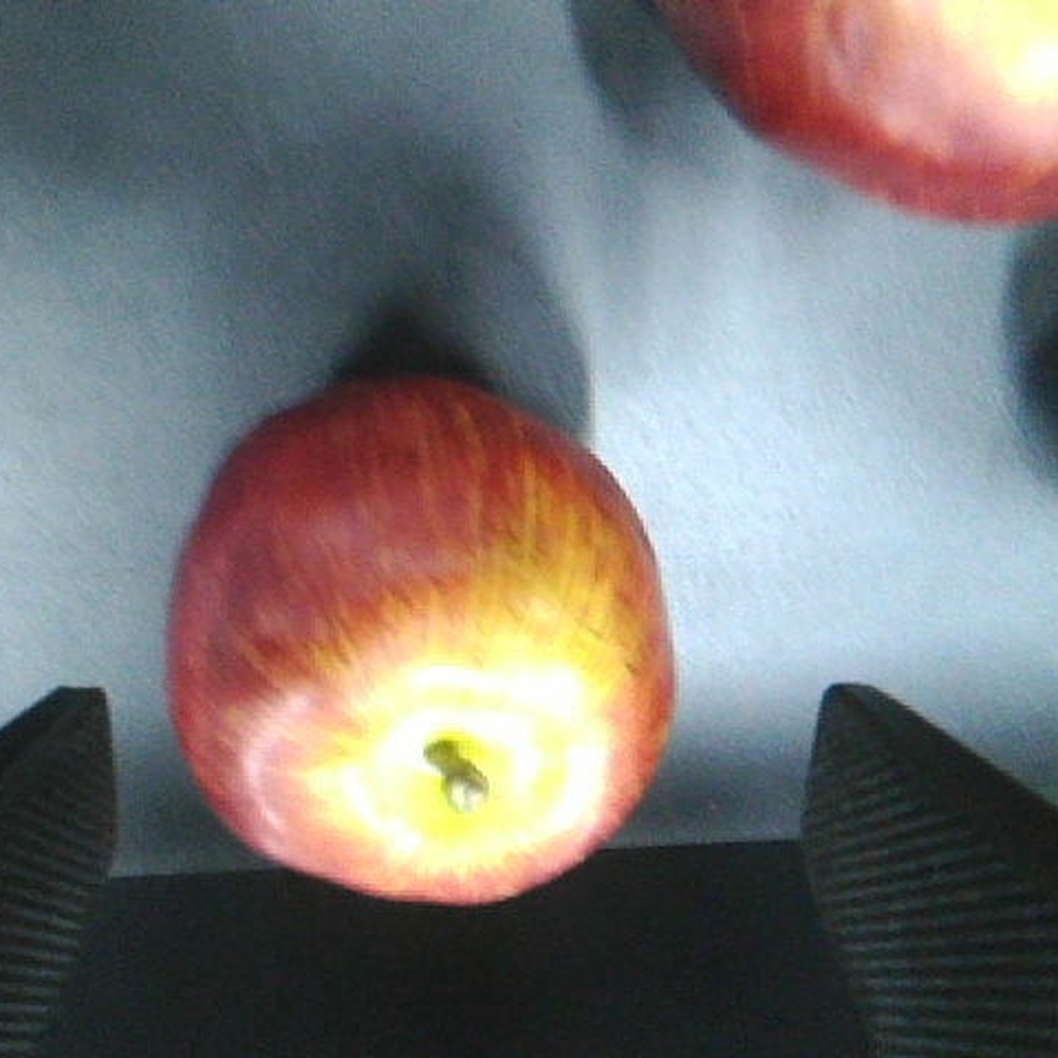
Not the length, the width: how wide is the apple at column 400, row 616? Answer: The apple at column 400, row 616: about 6.8 cm.
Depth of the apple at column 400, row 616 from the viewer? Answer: The apple at column 400, row 616 sits about 13.6 cm away.
